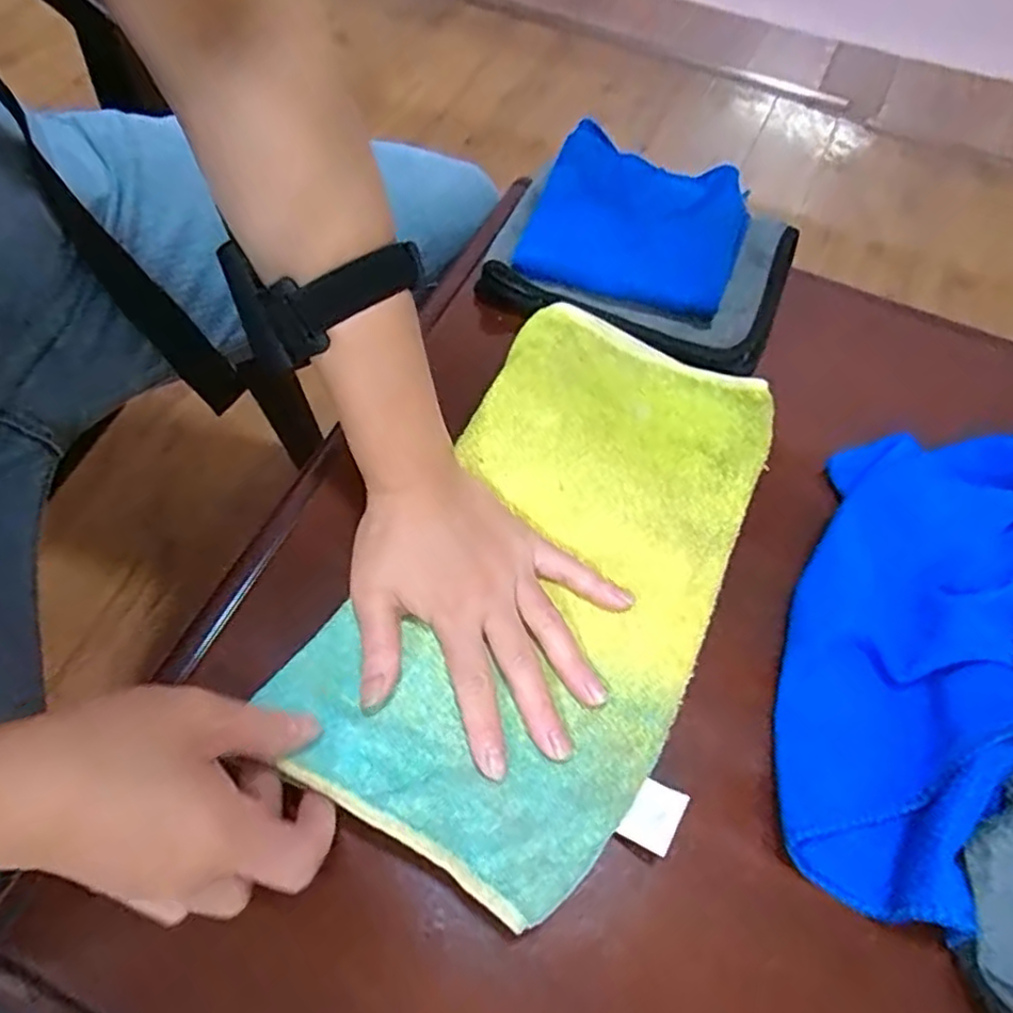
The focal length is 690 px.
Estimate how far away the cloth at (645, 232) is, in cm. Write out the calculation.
Opposite edges: (540, 194), (736, 259)
Actual size ~ 14.7 cm
Apparent size = sqrt((736 - 540)**2 + (259 - 194)**2) = 206 px
Depth = focal length * actual size / apparent size = 690 * 14.7 / 206 = 49.2 cm
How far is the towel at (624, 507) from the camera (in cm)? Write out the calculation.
Opposite edges: (760, 378), (430, 861)
Actual size ~ 31.0 cm
Apparent size = sqrt((760 - 430)**2 + (861 - 378)**2) = 585 px
Depth = focal length * actual size / apparent size = 690 * 31.0 / 585 = 36.6 cm
